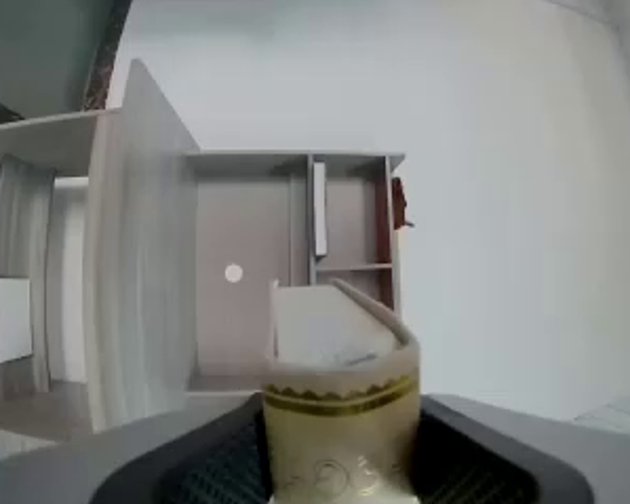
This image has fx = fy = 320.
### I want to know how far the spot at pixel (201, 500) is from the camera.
2.7 in.

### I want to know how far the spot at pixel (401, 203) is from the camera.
34.0 in.

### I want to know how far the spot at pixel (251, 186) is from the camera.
38.3 in.

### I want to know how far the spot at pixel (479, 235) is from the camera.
40.5 in.

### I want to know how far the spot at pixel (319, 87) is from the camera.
40.6 in.

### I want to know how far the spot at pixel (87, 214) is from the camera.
19.6 in.

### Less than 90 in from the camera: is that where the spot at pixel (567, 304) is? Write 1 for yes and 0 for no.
1

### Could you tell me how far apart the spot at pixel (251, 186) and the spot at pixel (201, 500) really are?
37.6 in.

